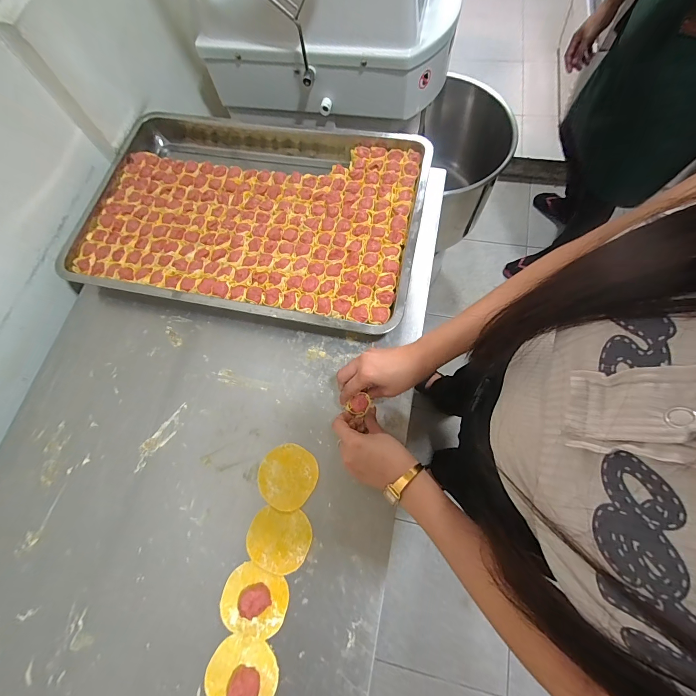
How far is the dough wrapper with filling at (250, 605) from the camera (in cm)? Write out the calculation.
Edge pixels: (255, 564), (232, 633)
Physical size ≈ 8.8 cm
Apparent size = √((255 - 232)² + (633 - 564)²) = 73 px
Focal length ≈ 330 px
Distance from the camera = focal length · physical size / apparent size = 330 · 8.8 / 73 = 39.8 cm
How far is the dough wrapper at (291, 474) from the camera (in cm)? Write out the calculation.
Edge pixels: (288, 443), (287, 512)
Physical size ≈ 9.6 cm
Apparent size = √((288 - 287)² + (512 - 443)²) = 69 px
Distance from the camera = focal length · physical size / apparent size = 330 · 9.6 / 69 = 45.9 cm
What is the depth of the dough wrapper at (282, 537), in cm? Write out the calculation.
Edge pixels: (278, 510), (278, 575)
Physical size ≈ 8.6 cm
Apparent size = 575 - 510 = 65 px
Distance from the camera = focal length · physical size / apparent size = 330 · 8.6 / 65 = 43.7 cm
